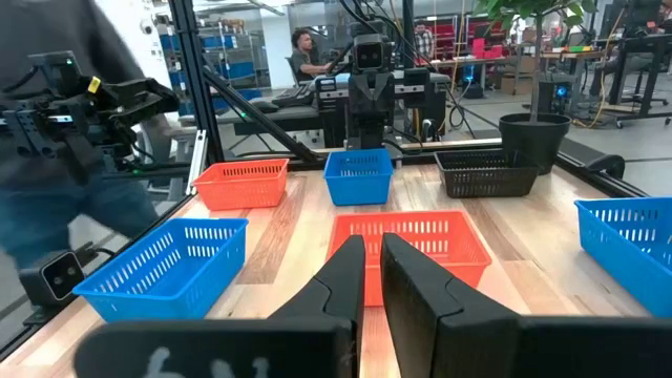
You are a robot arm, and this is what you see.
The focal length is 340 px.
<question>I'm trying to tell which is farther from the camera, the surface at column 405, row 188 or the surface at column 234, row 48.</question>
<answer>The surface at column 234, row 48.</answer>
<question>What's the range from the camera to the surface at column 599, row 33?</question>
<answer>11.9 ft.</answer>
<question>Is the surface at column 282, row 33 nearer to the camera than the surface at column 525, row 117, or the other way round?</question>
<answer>The surface at column 525, row 117.</answer>
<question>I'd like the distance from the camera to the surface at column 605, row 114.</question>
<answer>13.8 ft.</answer>
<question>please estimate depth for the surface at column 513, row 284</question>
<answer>1.2 ft.</answer>
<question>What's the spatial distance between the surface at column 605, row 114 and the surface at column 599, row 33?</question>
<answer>3.6 ft.</answer>
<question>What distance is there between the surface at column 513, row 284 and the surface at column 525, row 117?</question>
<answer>1.5 ft.</answer>
